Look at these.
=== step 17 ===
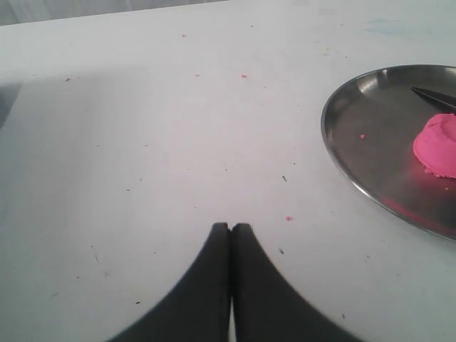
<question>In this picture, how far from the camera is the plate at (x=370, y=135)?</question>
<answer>350 millimetres.</answer>
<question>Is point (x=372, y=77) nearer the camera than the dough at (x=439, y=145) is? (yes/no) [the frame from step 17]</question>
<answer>No.</answer>
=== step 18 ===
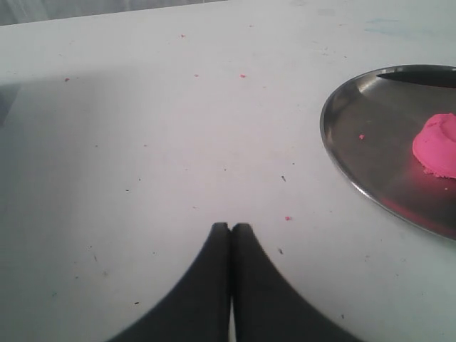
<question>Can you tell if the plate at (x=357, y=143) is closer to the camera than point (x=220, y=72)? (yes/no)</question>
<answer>Yes.</answer>
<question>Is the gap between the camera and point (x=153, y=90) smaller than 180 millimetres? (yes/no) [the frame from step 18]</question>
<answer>No.</answer>
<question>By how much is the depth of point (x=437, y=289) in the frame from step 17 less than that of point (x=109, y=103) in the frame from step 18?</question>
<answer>181 millimetres.</answer>
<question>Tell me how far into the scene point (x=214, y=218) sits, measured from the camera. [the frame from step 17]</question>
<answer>279 millimetres.</answer>
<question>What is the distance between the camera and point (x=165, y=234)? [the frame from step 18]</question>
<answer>269 millimetres.</answer>
